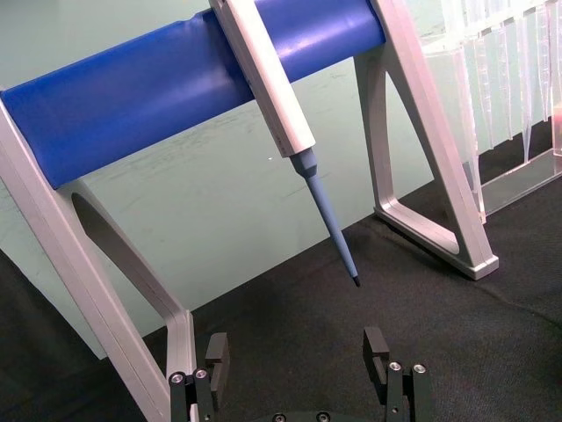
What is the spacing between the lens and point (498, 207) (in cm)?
35.5

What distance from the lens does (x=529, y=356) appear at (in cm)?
22.6

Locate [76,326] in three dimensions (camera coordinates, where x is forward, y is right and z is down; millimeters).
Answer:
(655, -393, 231)

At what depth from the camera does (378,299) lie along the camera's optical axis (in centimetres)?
32.0

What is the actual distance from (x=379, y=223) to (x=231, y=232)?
389 mm

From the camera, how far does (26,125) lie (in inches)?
8.91

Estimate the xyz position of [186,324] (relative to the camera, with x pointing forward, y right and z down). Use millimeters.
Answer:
(382, -106, 132)

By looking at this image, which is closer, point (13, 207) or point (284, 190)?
point (13, 207)

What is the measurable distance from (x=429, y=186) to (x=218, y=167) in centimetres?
39.8

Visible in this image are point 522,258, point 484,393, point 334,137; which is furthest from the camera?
point 334,137

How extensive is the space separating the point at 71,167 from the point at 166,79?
88 mm

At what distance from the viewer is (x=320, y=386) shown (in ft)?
0.867

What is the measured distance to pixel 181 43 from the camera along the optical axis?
0.764ft

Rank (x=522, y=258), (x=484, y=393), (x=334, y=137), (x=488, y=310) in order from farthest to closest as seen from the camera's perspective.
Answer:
(x=334, y=137)
(x=522, y=258)
(x=488, y=310)
(x=484, y=393)

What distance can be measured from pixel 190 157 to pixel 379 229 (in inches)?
15.62

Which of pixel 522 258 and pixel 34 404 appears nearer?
pixel 522 258

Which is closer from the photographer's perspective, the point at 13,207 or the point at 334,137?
the point at 13,207

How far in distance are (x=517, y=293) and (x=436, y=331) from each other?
0.071 m

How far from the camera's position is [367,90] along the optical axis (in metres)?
0.330

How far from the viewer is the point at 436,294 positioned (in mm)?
299

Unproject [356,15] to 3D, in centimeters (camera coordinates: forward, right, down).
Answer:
(25.3, 5.5, -14.0)

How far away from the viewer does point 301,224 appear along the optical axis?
79.0 cm

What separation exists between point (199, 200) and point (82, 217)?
40.4 centimetres
